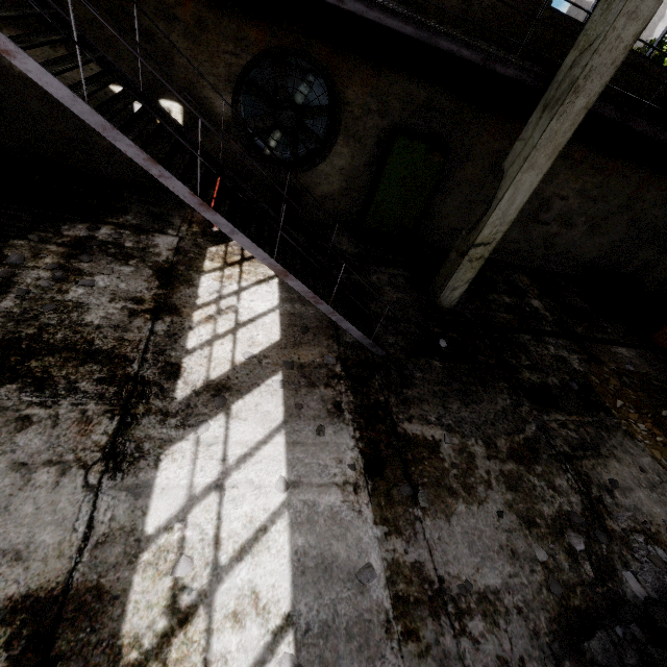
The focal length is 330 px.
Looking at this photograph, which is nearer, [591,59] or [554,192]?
[591,59]

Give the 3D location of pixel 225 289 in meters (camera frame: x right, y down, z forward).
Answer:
(-1.82, -0.75, 5.64)

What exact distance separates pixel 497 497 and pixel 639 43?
98.9 meters

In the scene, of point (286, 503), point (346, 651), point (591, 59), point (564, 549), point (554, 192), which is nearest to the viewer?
point (346, 651)

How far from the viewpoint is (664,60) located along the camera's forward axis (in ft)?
48.2

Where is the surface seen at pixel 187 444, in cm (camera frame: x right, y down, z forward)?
(-160, 121, 364)

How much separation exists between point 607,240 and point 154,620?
13.5 metres

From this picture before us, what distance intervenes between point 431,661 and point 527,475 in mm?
2695

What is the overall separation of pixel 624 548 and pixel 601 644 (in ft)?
4.57

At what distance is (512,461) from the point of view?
4773 millimetres

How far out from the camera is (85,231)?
5.61 metres

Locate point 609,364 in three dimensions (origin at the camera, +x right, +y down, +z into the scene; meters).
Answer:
(6.26, 0.70, 7.57)

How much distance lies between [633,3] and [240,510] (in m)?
7.26

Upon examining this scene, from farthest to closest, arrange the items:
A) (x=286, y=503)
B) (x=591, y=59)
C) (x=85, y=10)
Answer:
1. (x=85, y=10)
2. (x=591, y=59)
3. (x=286, y=503)

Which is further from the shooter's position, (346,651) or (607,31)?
(607,31)

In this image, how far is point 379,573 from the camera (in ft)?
10.8

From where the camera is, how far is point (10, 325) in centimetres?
404

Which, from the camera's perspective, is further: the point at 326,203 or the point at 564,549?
the point at 326,203

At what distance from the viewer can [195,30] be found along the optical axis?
5742 millimetres

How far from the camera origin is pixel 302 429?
4.17 meters

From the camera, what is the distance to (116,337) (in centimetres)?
435

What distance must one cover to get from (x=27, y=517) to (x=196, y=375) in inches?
77.3

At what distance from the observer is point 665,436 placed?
5.98 meters
